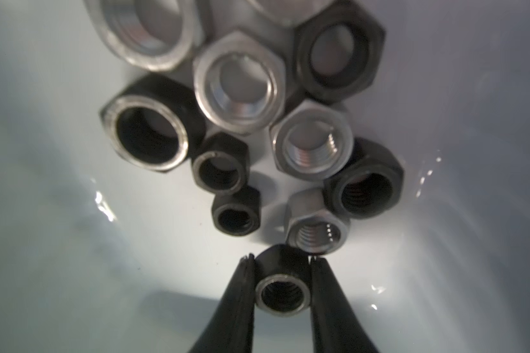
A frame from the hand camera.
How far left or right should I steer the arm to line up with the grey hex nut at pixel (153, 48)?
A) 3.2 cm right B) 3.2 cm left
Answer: B
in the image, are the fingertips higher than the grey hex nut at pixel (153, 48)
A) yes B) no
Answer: B
